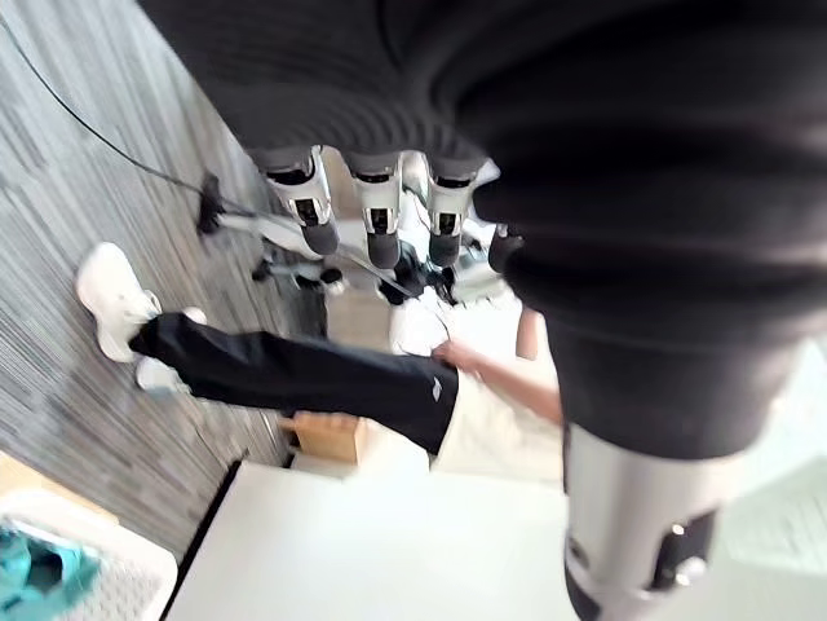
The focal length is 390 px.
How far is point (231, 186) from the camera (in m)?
1.29
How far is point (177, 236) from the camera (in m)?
1.10
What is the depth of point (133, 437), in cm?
108.2
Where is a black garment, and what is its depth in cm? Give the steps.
Pixel: (253, 369)
Edge pixels: (137, 335), (451, 410)
Apparent span = √((451 - 137)² + (410 - 335)²) = 323 px
Real span ≈ 74.8 cm
Depth = focal length × real span / apparent span = 390 × 74.8 / 323 = 90.3 cm
